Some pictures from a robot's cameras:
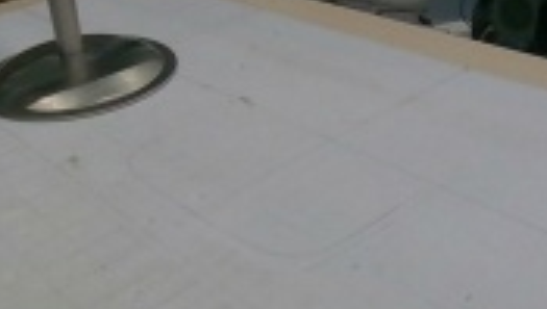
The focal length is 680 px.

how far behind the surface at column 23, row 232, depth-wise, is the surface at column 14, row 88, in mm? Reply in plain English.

The surface at column 14, row 88 is 138mm farther back.

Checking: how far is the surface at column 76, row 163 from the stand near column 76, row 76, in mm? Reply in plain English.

Just about 103mm.

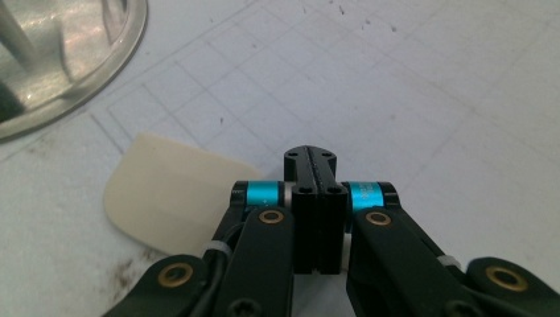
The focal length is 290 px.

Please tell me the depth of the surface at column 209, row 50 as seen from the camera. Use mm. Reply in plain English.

Roughly 146mm from the viewpoint.

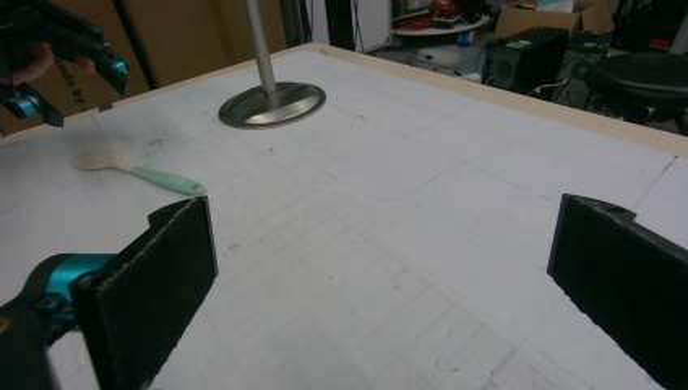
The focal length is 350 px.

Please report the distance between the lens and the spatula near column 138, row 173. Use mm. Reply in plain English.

Approximately 376mm.

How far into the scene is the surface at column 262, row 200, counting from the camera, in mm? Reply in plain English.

Roughly 310mm.

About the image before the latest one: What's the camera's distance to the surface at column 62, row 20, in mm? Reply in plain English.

Looks like 154mm.

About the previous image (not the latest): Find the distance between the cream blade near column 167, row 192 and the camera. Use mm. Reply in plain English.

112mm, roughly.

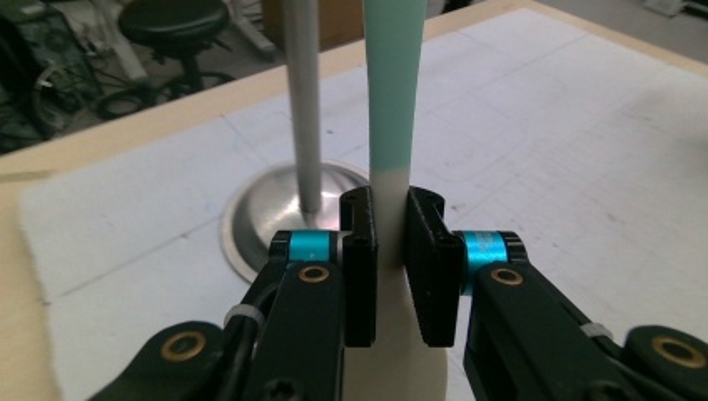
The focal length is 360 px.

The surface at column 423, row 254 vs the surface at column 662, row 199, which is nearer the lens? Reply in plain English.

The closer one is the surface at column 423, row 254.

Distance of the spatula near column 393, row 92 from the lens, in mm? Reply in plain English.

Around 87mm.

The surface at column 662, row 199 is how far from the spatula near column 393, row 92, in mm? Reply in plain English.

approx 394mm

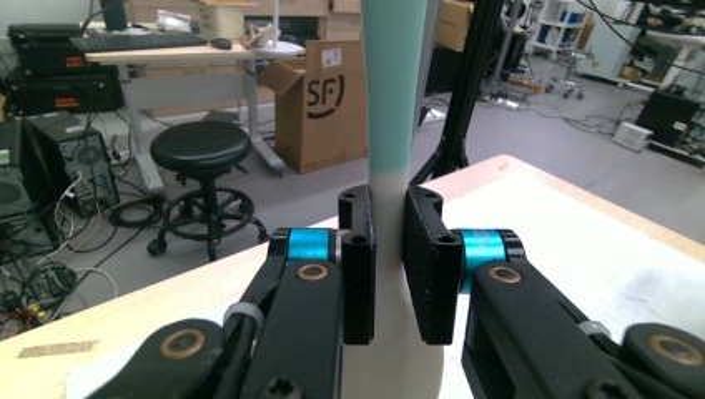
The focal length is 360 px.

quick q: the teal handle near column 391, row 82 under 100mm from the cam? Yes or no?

yes

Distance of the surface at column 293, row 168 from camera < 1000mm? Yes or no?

no

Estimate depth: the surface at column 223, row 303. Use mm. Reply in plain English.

407mm.

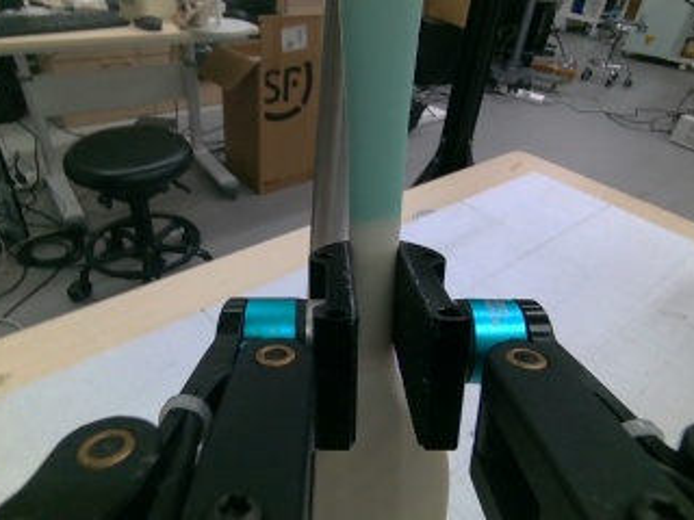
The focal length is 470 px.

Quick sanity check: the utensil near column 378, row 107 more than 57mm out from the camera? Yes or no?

yes

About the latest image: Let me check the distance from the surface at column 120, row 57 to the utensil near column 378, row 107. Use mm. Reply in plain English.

The distance is about 1961mm.

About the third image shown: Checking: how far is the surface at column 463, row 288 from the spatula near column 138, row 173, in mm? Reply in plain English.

My estimate is 344mm.

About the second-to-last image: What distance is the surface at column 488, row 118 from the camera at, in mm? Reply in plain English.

Its depth is about 2970mm.

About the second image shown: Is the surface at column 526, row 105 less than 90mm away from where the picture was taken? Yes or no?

no

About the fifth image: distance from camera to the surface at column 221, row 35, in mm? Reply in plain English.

Maybe 1425mm.

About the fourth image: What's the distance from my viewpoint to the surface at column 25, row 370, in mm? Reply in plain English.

Roughly 216mm.

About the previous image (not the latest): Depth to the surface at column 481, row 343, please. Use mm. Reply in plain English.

About 71mm.

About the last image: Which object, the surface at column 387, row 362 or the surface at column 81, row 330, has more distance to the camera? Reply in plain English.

My answer is the surface at column 81, row 330.

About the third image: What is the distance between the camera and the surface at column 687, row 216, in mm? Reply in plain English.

Approximately 239mm.

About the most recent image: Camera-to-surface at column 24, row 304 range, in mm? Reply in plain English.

Roughly 1283mm.

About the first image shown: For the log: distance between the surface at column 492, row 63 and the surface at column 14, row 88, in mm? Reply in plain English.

approx 321mm

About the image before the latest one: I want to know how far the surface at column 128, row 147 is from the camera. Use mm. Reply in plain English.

About 1890mm.

